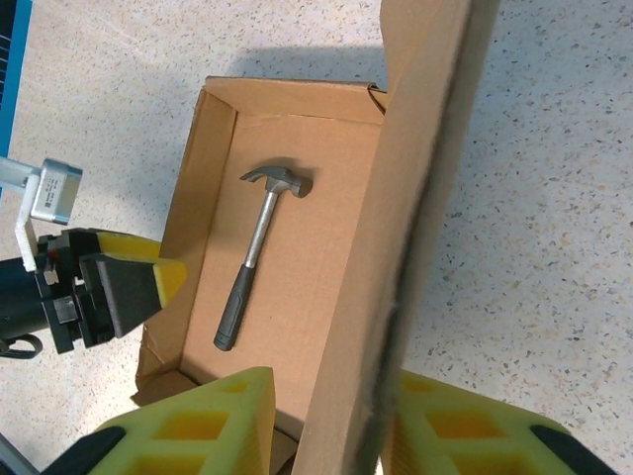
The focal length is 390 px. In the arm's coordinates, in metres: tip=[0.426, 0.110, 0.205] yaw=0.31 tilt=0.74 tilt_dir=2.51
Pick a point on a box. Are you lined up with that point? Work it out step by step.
Box: pixel (354, 126)
Going straight down, the gripper lands at: (460, 320)
Error right in the image ≈ -0.071 m
Error up in the image ≈ 0.150 m
Image right, in the arm's axes = (cos(yaw), sin(yaw)) = (cos(0.31), sin(0.31)) = (0.952, 0.305)
Image up, in the arm's axes = (-sin(yaw), cos(yaw)) = (-0.305, 0.952)
Move = error right × image right + error up × image up = -0.071 × (0.952, 0.305) + 0.150 × (-0.305, 0.952) = (-0.113, 0.121) m
Target = tip + move = (0.426, 0.110) + (-0.113, 0.121) = (0.313, 0.231) m
Length of the move = √((-0.113)² + 0.121²) = 0.166 m
Lined up (within 0.02 m)? 0.166 ≥ 0.02, so no
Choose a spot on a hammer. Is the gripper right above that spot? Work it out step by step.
Hammer: pixel (280, 178)
Going straight down, the gripper lands at: (460, 320)
Error right in the image ≈ -0.134 m
Error up in the image ≈ 0.113 m
Image right, in the arm's axes = (cos(yaw), sin(yaw)) = (cos(0.31), sin(0.31)) = (0.952, 0.305)
Image up, in the arm's axes = (-sin(yaw), cos(yaw)) = (-0.305, 0.952)
Move = error right × image right + error up × image up = -0.134 × (0.952, 0.305) + 0.113 × (-0.305, 0.952) = (-0.162, 0.067) m
Target = tip + move = (0.426, 0.110) + (-0.162, 0.067) = (0.264, 0.177) m
Length of the move = √((-0.162)² + 0.067²) = 0.175 m
Lined up (within 0.02 m)? 0.175 ≥ 0.02, so no
